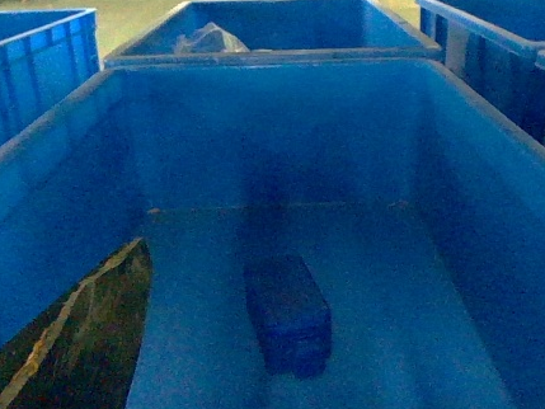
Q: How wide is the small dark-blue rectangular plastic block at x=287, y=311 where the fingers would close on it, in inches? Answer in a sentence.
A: Width-wise, the small dark-blue rectangular plastic block at x=287, y=311 comes in at 2.1 inches.
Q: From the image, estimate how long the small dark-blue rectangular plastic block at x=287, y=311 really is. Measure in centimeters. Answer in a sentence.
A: The overall length of the small dark-blue rectangular plastic block at x=287, y=311 works out to 8.5 centimeters.
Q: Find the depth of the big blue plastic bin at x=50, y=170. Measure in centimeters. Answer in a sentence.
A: The z-distance from the camera to the big blue plastic bin at x=50, y=170 is 33.9 centimeters.
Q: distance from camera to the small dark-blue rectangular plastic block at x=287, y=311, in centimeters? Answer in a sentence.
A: From where the picture was taken, the small dark-blue rectangular plastic block at x=287, y=311 is about 33.6 centimeters away.
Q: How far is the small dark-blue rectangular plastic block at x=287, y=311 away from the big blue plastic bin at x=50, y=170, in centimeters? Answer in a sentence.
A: The actual distance between the small dark-blue rectangular plastic block at x=287, y=311 and the big blue plastic bin at x=50, y=170 is close to 18.2 centimeters.
